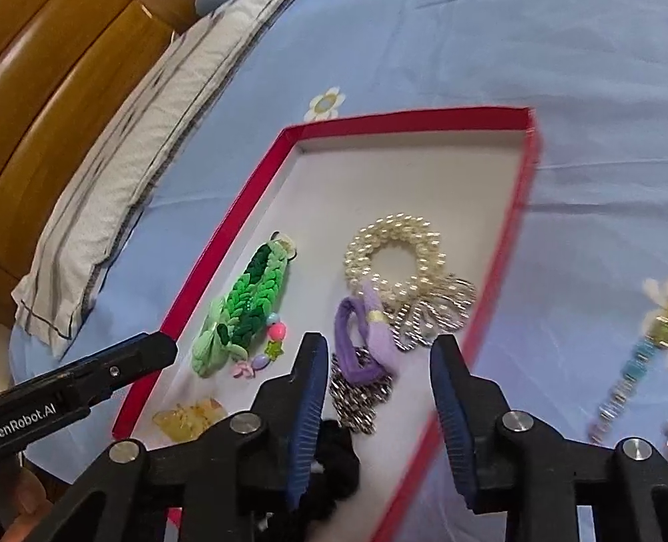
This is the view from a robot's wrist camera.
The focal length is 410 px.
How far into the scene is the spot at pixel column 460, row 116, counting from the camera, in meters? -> Its depth is about 0.228 meters.
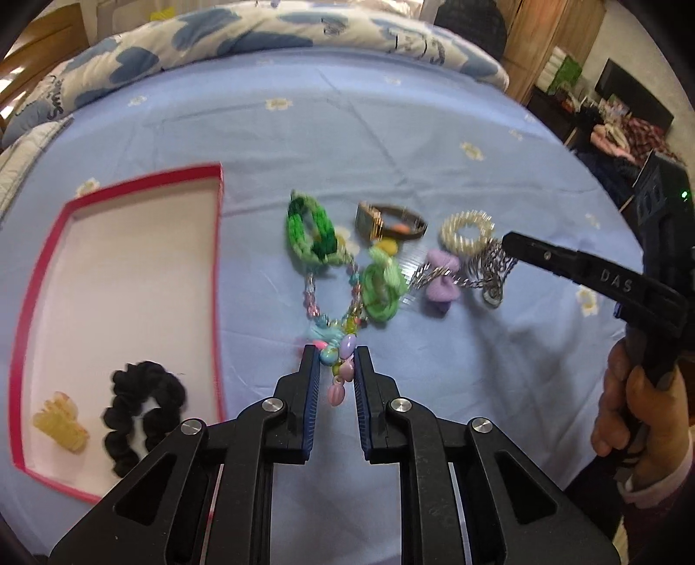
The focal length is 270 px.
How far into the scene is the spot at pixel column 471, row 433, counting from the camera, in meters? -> Its depth is about 0.063 meters.
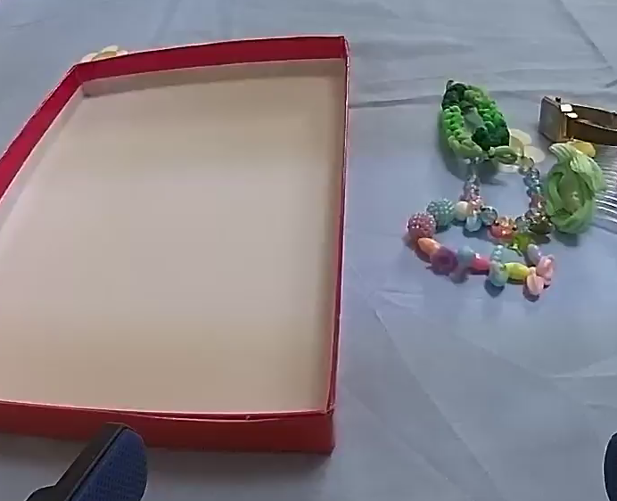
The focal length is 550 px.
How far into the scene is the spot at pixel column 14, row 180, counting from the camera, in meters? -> Its depth is about 0.313 meters.
